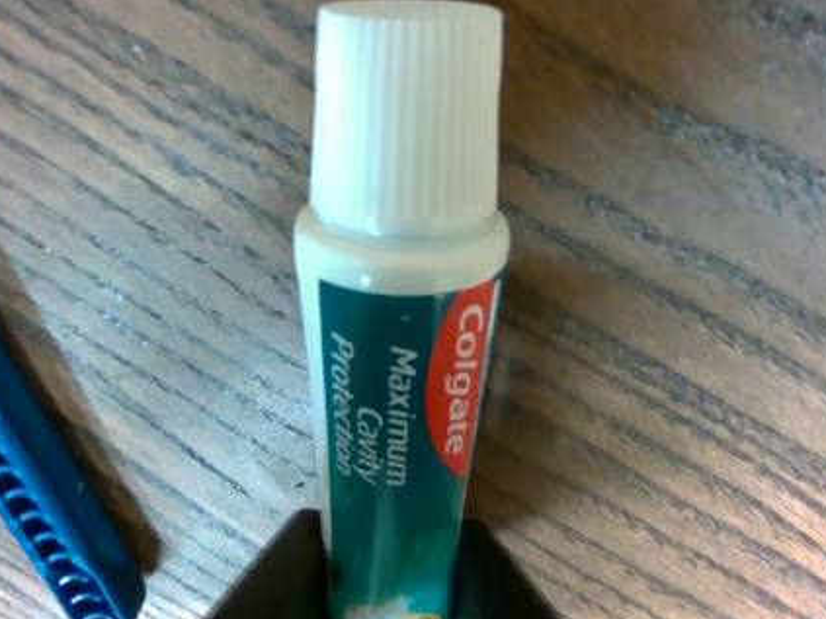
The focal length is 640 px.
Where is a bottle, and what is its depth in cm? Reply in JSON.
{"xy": [399, 231], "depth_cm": 5.9}
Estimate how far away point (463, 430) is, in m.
0.069
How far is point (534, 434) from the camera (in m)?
0.091
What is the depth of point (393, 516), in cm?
7.1
